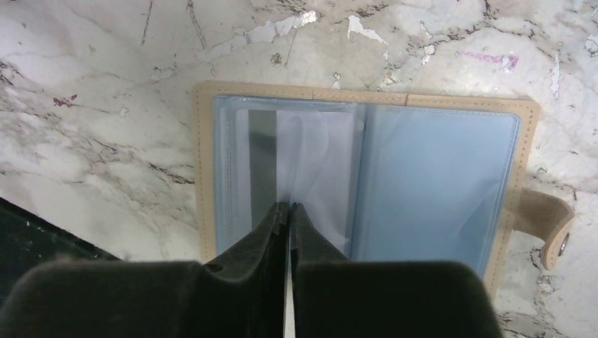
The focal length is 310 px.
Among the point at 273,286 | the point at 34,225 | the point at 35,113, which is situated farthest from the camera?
the point at 34,225

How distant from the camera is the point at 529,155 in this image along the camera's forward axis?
0.142 meters

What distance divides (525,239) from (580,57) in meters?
0.087

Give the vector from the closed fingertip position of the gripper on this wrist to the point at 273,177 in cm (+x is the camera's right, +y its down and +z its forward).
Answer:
(-0.9, -1.5, 0.9)

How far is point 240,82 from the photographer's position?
0.486 ft

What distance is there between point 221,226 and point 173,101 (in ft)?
0.234

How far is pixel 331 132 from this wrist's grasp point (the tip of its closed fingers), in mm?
42

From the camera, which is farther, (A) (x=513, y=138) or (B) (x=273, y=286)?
(A) (x=513, y=138)

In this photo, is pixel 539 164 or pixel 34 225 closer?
pixel 539 164

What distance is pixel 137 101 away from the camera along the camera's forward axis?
156 mm

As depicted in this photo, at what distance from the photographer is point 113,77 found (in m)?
0.154

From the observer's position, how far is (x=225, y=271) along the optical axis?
0.070 meters

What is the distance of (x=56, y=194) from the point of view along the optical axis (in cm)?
17.7

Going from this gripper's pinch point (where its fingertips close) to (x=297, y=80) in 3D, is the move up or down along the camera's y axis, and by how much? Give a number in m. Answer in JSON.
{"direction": "up", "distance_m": 0.061}

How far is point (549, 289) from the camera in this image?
6.24 inches

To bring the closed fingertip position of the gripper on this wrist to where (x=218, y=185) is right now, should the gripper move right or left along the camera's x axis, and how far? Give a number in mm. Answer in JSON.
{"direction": "left", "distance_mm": 39}

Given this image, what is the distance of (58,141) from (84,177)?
0.023m

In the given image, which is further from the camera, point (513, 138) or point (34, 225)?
point (34, 225)

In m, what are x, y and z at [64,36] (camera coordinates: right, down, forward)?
(-0.118, -0.067, 0.151)

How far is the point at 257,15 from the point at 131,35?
0.209ft

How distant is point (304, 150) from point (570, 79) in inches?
4.77

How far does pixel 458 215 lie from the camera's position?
153 millimetres

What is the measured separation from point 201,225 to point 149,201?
32 millimetres

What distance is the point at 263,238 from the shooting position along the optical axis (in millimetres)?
97

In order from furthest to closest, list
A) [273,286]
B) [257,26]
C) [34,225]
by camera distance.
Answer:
[34,225] → [257,26] → [273,286]

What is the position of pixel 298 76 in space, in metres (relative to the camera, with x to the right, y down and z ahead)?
(-0.001, -0.044, 0.144)

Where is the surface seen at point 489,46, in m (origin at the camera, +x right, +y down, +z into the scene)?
(0.082, -0.054, 0.132)
